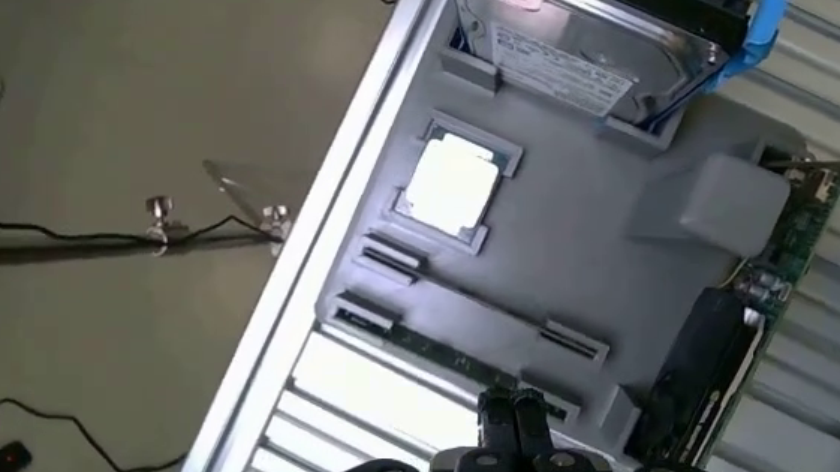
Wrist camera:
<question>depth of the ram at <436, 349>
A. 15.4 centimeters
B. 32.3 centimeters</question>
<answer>B</answer>
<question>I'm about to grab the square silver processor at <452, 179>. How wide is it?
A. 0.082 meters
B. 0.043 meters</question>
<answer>B</answer>
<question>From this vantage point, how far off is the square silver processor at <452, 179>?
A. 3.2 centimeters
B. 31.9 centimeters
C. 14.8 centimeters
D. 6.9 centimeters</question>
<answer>B</answer>
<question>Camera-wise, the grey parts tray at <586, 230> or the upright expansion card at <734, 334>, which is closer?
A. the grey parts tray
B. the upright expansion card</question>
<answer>B</answer>
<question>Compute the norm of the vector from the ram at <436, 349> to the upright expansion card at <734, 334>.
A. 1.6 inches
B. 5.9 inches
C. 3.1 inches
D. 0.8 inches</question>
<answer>B</answer>
